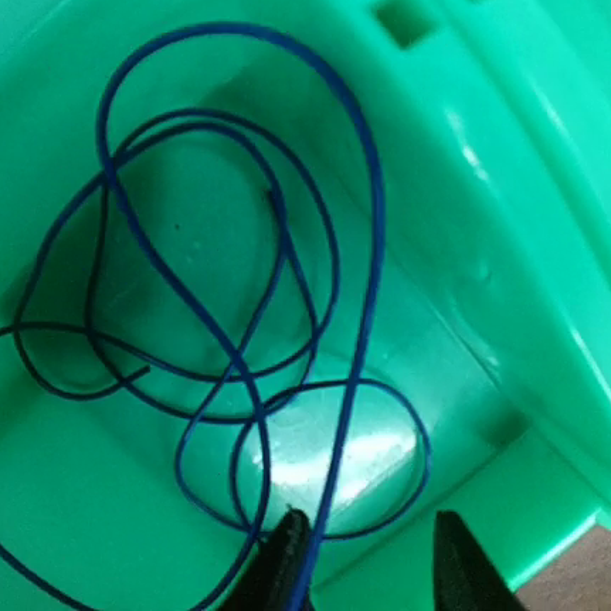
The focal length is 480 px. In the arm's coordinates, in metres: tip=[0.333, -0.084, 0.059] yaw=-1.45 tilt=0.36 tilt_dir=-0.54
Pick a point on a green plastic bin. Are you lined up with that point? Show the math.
Green plastic bin: at (583, 101)
Spot straight below the gripper: (335, 438)
Error right in the image ≈ 0.017 m
Error up in the image ≈ 0.081 m
Image right, in the arm's axes = (cos(yaw), sin(yaw)) = (cos(-1.45), sin(-1.45)) = (0.121, -0.993)
Image up, in the arm's axes = (-sin(yaw), cos(yaw)) = (0.993, 0.121)
Move = error right * image right + error up * image up = 0.017 * (0.121, -0.993) + 0.081 * (0.993, 0.121) = (0.082, -0.007) m
Target = tip + move = (0.333, -0.084) + (0.082, -0.007) = (0.415, -0.091) m
Distance to move = sqrt(0.082^2 + (-0.007)^2) = 0.082 m
Lined up (within 0.02 m)? 0.082 >= 0.02, so no
